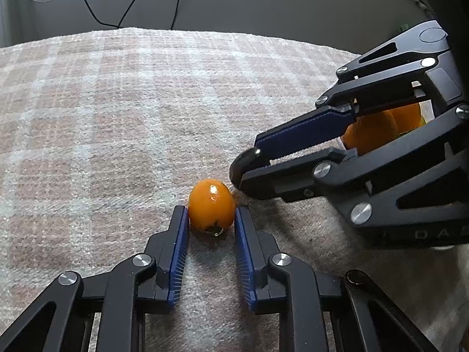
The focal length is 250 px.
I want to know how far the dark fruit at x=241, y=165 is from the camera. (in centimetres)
13.3 centimetres
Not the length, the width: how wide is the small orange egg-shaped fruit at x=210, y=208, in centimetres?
2.3 centimetres
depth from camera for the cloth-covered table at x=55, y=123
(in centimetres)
14.8 centimetres
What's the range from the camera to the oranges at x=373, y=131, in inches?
4.9 inches
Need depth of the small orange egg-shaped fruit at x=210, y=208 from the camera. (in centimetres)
11.2 centimetres
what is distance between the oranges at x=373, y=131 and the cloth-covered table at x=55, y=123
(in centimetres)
20.6 centimetres
